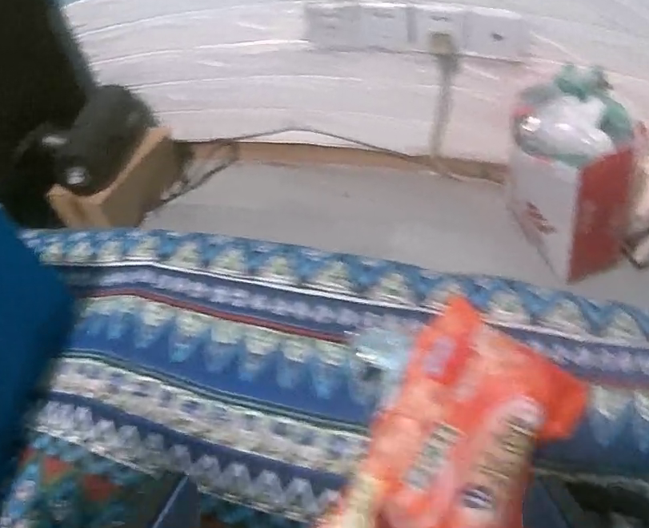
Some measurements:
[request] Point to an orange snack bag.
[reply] (454, 468)
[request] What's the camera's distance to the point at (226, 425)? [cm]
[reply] 27.3 cm
